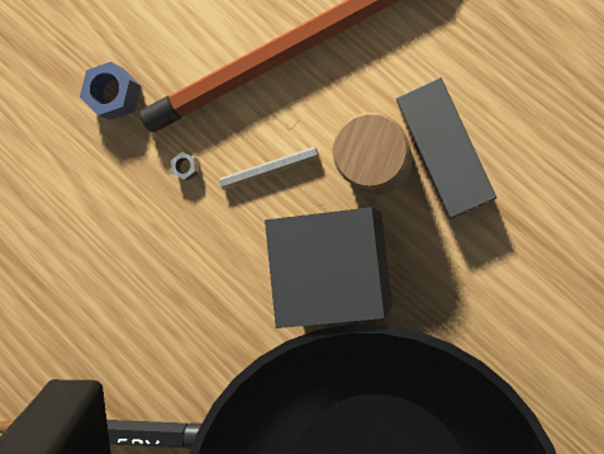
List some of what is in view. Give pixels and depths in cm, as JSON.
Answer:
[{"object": "block", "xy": [328, 268], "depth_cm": 21.0}, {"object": "cylinder", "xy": [372, 152], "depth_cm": 21.5}, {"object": "pencil", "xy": [299, 39], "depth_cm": 24.2}, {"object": "nut", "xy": [177, 164], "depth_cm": 25.9}]

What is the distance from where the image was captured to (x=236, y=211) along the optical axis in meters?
0.256

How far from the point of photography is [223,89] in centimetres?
25.1

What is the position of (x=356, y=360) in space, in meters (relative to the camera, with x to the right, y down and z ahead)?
(0.020, 0.048, 0.229)

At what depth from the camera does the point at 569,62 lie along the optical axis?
229 mm

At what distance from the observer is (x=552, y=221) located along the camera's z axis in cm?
22.9

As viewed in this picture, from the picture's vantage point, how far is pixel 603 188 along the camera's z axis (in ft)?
0.740

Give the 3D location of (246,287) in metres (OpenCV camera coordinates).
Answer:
(-0.022, 0.024, 0.254)

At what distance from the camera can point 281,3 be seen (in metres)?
0.254

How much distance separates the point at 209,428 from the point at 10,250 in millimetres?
123

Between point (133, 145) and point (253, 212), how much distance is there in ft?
0.193

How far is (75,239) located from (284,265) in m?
0.106

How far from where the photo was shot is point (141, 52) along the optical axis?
0.266 meters

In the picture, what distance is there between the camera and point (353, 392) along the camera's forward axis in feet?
0.784

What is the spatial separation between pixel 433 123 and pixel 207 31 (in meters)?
0.102
